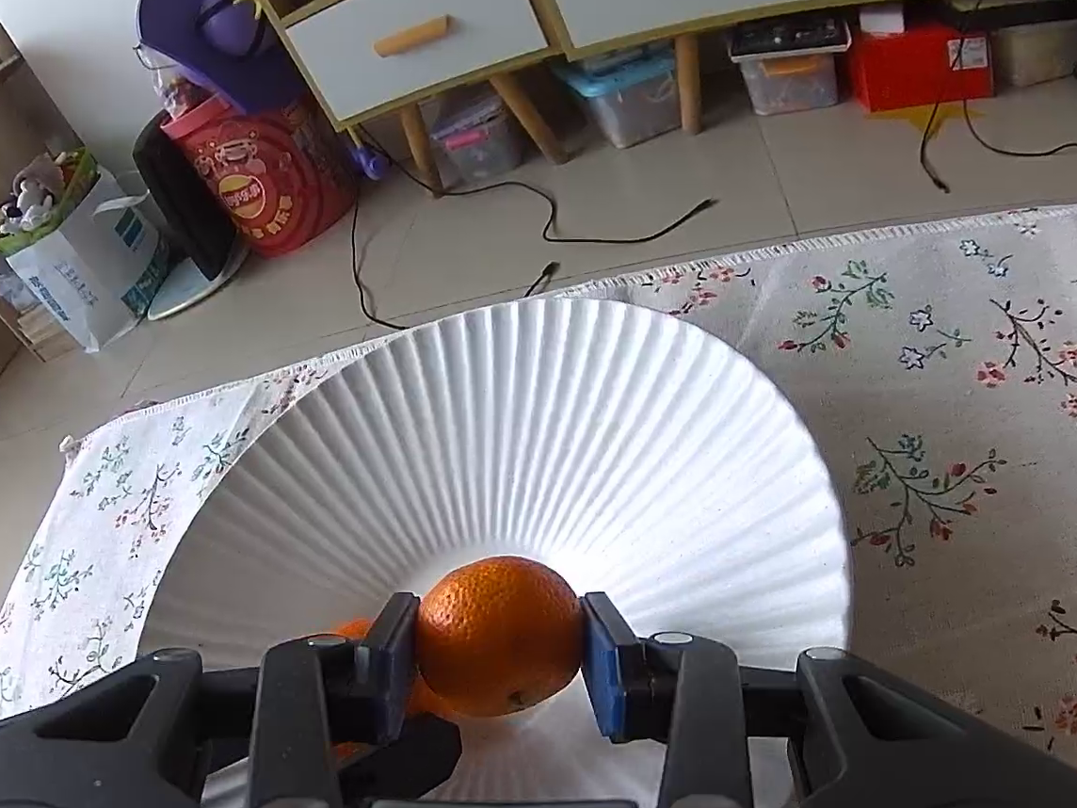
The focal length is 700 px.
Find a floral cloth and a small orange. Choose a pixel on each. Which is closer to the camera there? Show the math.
Floral cloth: at (1023, 395), depth ≈ 17.7 cm
Small orange: at (501, 624), depth ≈ 12.5 cm
Depths: 12.5 < 17.7
Answer: small orange
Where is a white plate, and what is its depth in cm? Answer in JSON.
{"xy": [605, 442], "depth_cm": 20.1}
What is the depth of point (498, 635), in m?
0.125
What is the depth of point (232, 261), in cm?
128.8
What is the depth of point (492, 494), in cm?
22.0
